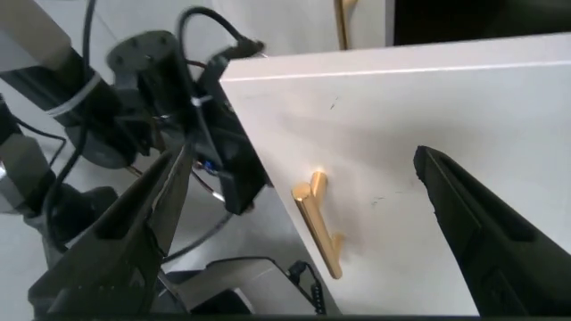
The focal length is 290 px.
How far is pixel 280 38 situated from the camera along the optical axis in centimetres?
44.7

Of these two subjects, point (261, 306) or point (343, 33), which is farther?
point (261, 306)

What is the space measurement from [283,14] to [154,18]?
0.295 meters

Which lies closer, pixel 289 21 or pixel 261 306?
pixel 289 21

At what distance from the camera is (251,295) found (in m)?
0.612

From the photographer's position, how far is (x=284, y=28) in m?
0.422

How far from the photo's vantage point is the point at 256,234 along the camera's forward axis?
0.925m

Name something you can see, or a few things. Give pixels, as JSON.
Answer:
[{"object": "handle", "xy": [318, 226]}]

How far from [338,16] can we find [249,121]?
0.700 feet

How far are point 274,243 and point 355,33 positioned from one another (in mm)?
702

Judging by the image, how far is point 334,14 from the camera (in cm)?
33.0

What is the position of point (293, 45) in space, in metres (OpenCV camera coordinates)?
(0.014, -0.170, 0.435)

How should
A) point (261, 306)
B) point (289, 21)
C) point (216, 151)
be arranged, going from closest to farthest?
point (216, 151), point (289, 21), point (261, 306)

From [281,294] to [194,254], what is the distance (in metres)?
0.460

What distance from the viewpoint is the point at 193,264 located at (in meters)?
0.951

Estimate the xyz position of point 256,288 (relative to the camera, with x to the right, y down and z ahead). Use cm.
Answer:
(-5.9, 27.4, 61.7)

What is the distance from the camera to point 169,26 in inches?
22.69

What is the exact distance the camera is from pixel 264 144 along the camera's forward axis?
0.182 meters
